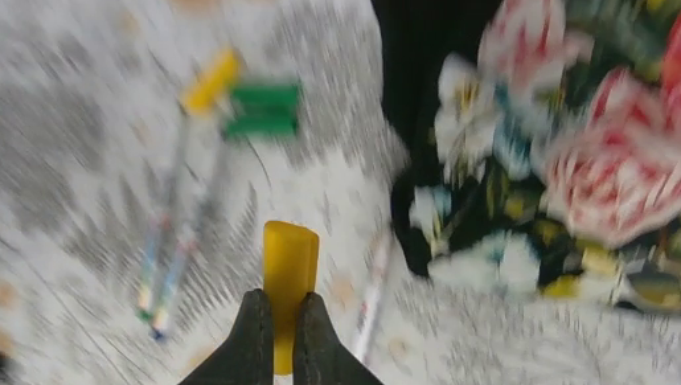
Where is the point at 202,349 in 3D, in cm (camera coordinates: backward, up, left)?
(-33.4, -9.5, 8.3)

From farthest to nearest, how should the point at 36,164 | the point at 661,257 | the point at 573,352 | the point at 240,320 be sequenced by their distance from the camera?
the point at 36,164 → the point at 573,352 → the point at 661,257 → the point at 240,320

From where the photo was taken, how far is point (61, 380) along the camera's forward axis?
0.363 meters

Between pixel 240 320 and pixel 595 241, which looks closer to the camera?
pixel 240 320

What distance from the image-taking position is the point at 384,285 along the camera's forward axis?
304 mm

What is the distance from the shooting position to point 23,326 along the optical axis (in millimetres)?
373

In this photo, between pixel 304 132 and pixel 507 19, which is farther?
pixel 304 132

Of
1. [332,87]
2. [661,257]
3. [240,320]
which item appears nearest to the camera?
[240,320]

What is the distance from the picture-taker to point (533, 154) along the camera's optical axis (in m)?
0.241

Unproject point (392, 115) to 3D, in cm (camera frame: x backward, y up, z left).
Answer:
(-28.5, 3.7, -2.4)

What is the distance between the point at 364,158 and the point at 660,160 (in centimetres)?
13.4

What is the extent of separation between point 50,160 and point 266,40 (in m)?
0.168

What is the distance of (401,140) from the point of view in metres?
0.285

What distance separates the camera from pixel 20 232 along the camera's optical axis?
374 millimetres

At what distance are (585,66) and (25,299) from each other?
1.190 ft

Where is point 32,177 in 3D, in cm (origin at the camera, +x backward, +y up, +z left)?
(-37.2, 1.0, 20.8)

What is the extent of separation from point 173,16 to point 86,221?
14.0cm

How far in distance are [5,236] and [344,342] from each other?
250 millimetres

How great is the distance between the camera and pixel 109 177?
1.162 ft

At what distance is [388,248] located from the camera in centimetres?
30.4

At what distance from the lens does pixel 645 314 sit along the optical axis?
0.886ft

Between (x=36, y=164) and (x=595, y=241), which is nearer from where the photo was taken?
(x=595, y=241)
